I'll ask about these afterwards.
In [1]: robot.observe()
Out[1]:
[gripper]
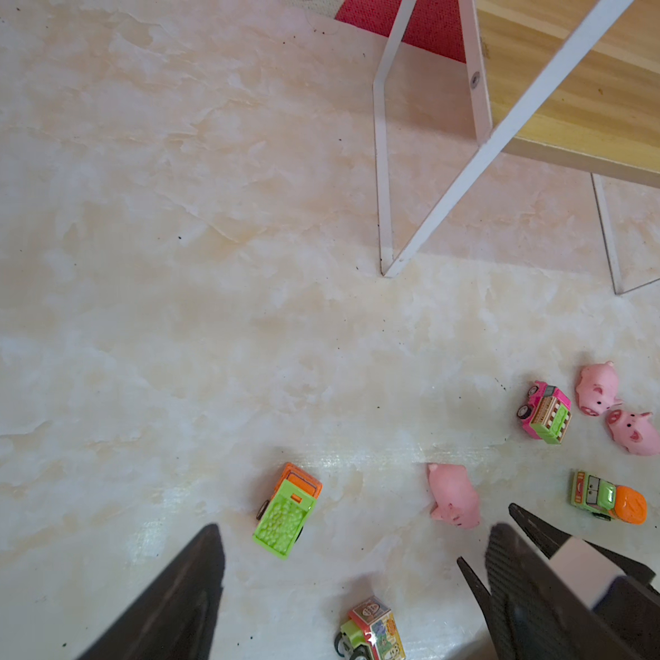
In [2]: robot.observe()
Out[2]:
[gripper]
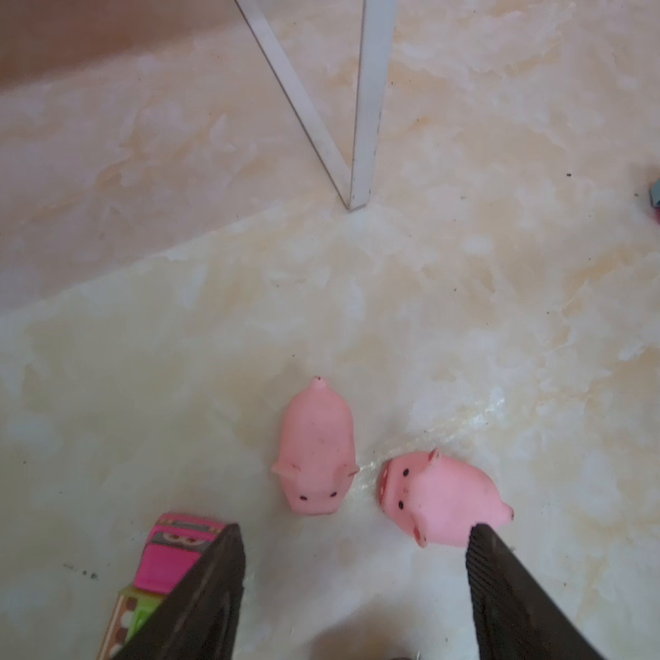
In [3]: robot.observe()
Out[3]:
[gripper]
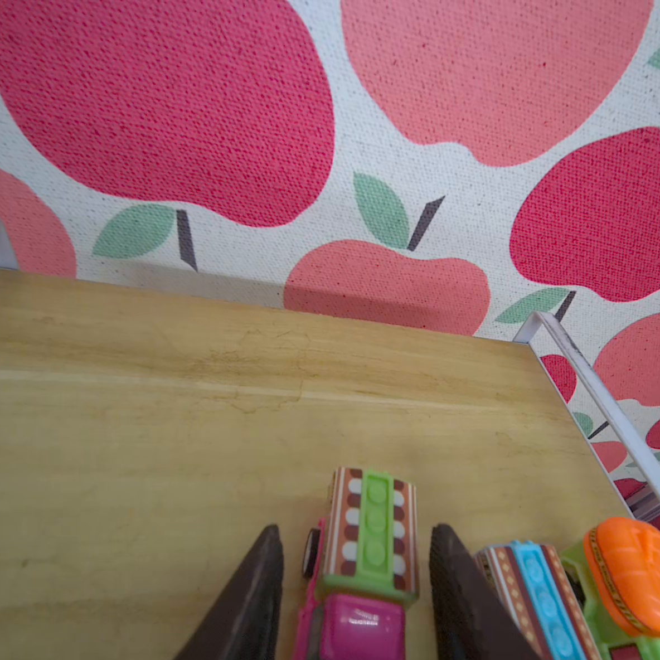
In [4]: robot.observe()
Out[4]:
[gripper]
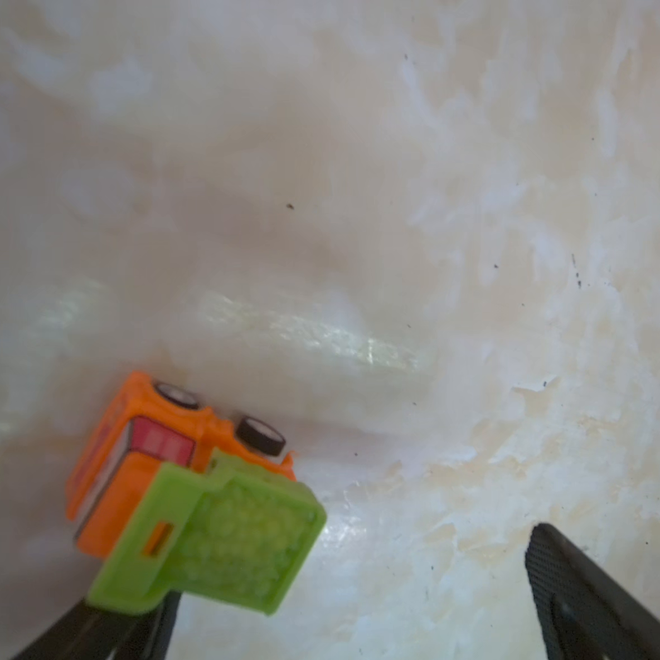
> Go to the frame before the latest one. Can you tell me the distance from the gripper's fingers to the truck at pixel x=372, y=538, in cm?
0.6 centimeters
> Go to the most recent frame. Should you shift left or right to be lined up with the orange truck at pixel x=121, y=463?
left
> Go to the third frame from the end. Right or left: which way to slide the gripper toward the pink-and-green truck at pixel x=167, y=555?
left
